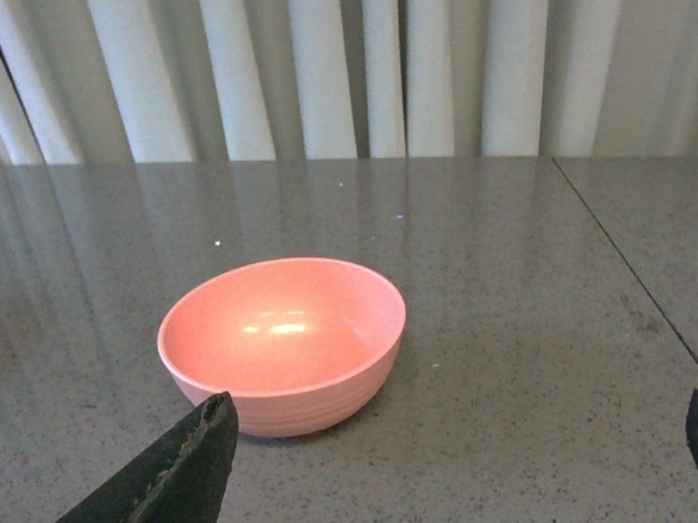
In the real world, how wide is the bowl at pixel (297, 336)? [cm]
approximately 12.2 cm
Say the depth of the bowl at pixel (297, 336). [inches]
approximately 14.8 in
